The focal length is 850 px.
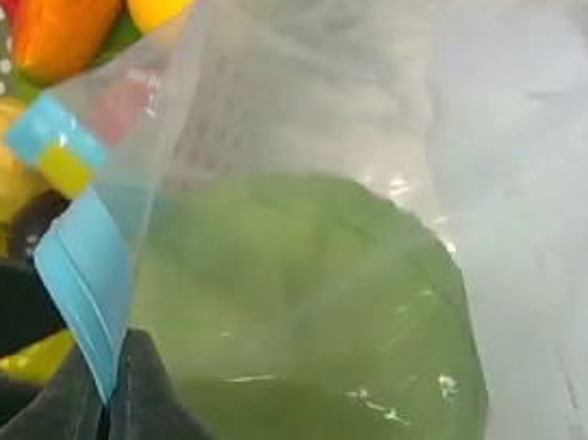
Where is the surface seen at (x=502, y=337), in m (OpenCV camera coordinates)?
(0.081, 0.046, 0.353)

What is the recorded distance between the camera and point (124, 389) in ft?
0.366

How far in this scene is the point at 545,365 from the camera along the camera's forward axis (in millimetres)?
347

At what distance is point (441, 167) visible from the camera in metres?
0.386

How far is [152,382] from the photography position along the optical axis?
4.54 inches

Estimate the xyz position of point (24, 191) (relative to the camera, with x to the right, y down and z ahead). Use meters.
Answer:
(-0.147, -0.016, 0.451)

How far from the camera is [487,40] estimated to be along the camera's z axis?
1.297ft

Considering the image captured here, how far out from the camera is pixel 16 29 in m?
0.410

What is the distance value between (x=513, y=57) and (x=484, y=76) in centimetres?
1.4

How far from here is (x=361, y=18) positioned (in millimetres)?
408

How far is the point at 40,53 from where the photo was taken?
39.9 centimetres

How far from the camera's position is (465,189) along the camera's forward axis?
0.380 meters

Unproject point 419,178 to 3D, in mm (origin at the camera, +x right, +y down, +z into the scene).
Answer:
(54, -18, 386)
